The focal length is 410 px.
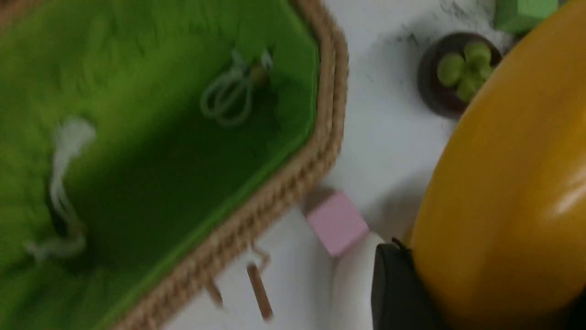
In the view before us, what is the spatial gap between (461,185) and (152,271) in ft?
0.602

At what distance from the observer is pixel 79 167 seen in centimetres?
31.4

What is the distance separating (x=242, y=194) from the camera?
0.223 meters

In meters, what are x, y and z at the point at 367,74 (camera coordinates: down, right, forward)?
(-0.082, 0.062, 0.356)

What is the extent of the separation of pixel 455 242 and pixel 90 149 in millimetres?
301

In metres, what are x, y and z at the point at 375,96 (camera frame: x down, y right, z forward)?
(-0.064, 0.068, 0.355)

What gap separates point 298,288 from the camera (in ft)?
1.118

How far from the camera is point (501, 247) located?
73 mm

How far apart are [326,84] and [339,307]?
0.197m

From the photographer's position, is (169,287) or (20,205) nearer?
(169,287)

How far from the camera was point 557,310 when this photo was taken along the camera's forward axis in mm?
77

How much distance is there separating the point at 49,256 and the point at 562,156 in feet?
1.026

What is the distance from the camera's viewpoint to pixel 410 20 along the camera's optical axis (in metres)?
0.362

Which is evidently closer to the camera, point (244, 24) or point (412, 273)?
point (412, 273)

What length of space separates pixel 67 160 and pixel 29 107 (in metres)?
0.046

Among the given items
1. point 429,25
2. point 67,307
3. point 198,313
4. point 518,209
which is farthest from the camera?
point 429,25

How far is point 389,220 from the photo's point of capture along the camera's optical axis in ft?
1.144

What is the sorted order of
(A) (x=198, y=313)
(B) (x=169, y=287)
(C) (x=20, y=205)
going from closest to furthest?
(B) (x=169, y=287) → (C) (x=20, y=205) → (A) (x=198, y=313)

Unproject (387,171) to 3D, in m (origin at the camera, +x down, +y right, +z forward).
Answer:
(0.001, 0.078, 0.352)

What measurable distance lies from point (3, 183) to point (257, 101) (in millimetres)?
182

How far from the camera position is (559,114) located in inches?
2.66

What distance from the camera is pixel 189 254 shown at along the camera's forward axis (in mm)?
219

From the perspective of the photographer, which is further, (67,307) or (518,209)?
(67,307)
